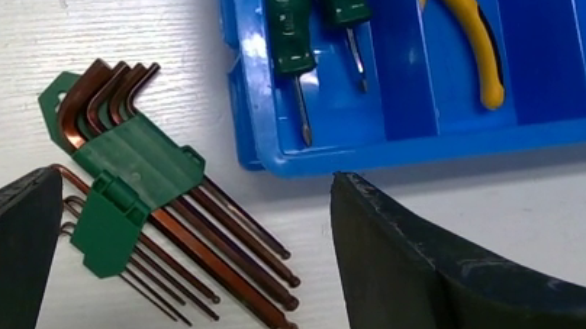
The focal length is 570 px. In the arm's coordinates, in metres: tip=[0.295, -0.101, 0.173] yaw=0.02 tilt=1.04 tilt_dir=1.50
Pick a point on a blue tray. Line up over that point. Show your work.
Blue tray: pixel (567, 9)
Where the gripper would land: (161, 193)
Offset right in the image ≈ 0.201 m
Offset up in the image ≈ 0.092 m
Image right, in the arm's axes = (cos(yaw), sin(yaw)) = (cos(0.02), sin(0.02)) = (1.000, 0.020)
Image up, in the arm's axes = (-sin(yaw), cos(yaw)) = (-0.020, 1.000)
Move = offset right × image right + offset up × image up = 0.201 × (1.000, 0.020) + 0.092 × (-0.020, 1.000) = (0.199, 0.096) m
Goal = tip + move = (0.295, -0.101) + (0.199, 0.096) = (0.494, -0.005) m
Distance to move = √(0.199² + 0.096²) = 0.221 m
Lined up before the move (within 0.02 m)? 0.221 ≥ 0.02, so no
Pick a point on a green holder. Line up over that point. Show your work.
Green holder: pixel (139, 171)
Where the gripper would land: (161, 193)
Offset right in the image ≈ -0.012 m
Offset up in the image ≈ 0.011 m
Image right, in the arm's axes = (cos(yaw), sin(yaw)) = (cos(0.02), sin(0.02)) = (1.000, 0.020)
Image up, in the arm's axes = (-sin(yaw), cos(yaw)) = (-0.020, 1.000)
Move = offset right × image right + offset up × image up = -0.012 × (1.000, 0.020) + 0.011 × (-0.020, 1.000) = (-0.012, 0.011) m
Goal = tip + move = (0.295, -0.101) + (-0.012, 0.011) = (0.283, -0.090) m
Distance to move = √((-0.012)² + 0.011²) = 0.016 m
Lined up before the move (within 0.02 m)? 0.016 < 0.02, so yes
